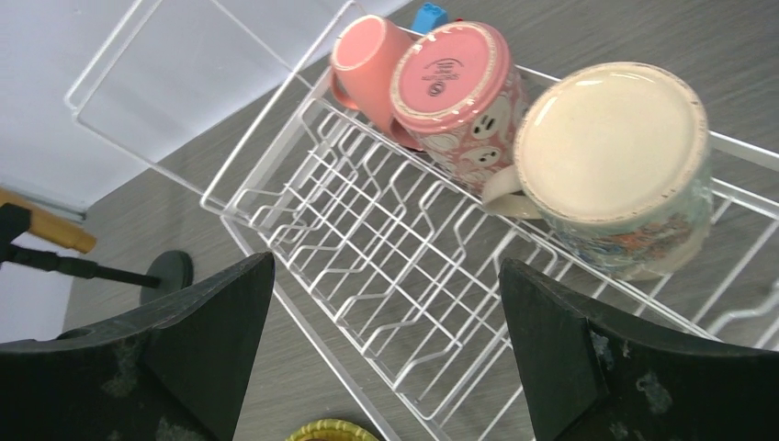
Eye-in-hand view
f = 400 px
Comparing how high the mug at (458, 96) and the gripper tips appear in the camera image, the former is higher.
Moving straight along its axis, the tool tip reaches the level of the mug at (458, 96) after 13.6 cm.
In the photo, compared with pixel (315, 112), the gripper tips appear lower.
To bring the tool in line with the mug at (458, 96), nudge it right.
